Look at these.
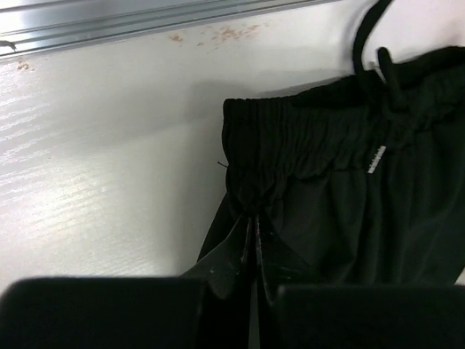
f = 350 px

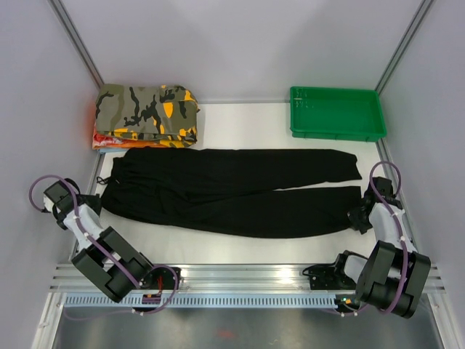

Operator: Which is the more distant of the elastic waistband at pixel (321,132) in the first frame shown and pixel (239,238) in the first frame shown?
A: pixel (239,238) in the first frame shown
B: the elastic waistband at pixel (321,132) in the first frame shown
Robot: B
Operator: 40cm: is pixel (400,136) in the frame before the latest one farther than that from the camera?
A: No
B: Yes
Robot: A
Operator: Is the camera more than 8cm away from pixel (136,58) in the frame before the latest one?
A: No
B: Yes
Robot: B
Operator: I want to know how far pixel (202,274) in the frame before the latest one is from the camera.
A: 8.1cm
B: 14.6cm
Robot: A
